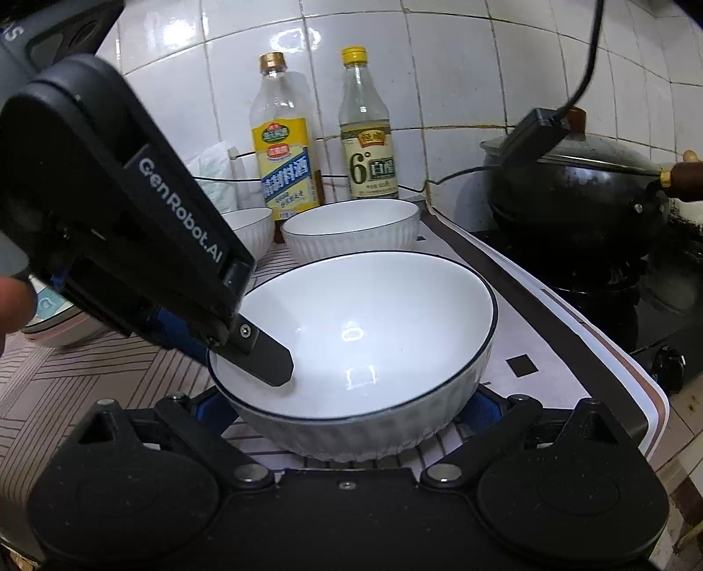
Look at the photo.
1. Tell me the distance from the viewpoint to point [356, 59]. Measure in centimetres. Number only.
33
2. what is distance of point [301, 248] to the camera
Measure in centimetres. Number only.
25
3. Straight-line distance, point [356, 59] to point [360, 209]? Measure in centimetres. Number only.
21
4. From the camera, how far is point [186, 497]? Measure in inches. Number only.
2
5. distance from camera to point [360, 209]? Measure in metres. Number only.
0.33
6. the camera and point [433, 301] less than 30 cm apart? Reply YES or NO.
YES
